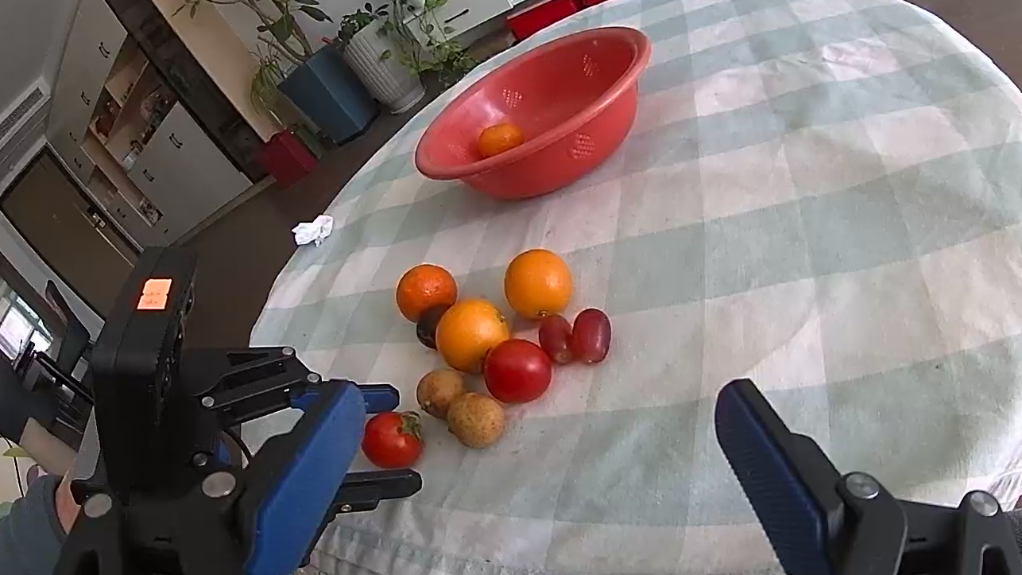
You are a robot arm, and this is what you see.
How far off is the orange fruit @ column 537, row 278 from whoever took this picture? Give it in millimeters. around 251 mm
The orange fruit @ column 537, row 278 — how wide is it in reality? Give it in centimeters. around 3.6 cm
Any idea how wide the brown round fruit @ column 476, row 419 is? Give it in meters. around 0.027 m
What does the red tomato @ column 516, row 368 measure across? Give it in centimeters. around 3.3 cm
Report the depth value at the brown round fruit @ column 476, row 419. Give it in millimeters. around 215 mm
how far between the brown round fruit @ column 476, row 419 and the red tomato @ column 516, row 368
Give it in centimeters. around 3.0 cm
